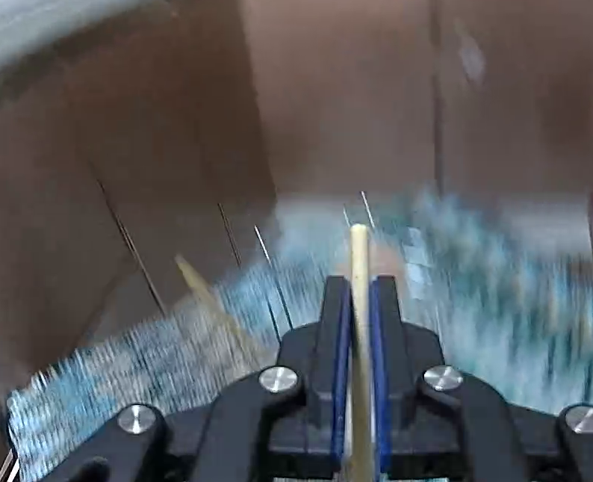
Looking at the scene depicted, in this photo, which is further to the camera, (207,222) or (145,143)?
(207,222)

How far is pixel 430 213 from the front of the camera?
1.851 ft

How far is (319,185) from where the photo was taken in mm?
1239

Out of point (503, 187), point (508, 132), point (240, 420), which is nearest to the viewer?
point (240, 420)

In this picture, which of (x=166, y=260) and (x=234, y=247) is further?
(x=234, y=247)

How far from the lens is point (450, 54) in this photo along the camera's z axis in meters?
0.92

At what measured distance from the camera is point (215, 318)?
48.8 centimetres

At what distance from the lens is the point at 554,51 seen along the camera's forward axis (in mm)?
852

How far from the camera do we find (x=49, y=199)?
0.51 metres

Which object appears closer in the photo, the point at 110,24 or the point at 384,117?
the point at 110,24

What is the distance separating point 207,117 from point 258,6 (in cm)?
30.2

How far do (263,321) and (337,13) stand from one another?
0.75 meters

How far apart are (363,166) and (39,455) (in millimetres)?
997

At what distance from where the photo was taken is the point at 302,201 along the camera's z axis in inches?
50.68

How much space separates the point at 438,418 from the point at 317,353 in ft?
0.10

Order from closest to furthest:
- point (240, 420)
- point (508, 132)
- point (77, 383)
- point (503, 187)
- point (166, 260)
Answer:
point (240, 420) < point (77, 383) < point (166, 260) < point (508, 132) < point (503, 187)

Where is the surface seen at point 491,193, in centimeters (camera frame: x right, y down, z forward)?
(51.6, -11.6, 113.4)

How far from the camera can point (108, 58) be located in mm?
590

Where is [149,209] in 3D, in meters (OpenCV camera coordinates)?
(-0.244, -0.046, 0.732)

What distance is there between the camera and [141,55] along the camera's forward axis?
2.187 ft

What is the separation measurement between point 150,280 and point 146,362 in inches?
11.82

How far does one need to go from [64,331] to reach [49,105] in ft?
0.93

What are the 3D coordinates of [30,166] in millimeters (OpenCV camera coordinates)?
(-319, -74, 473)
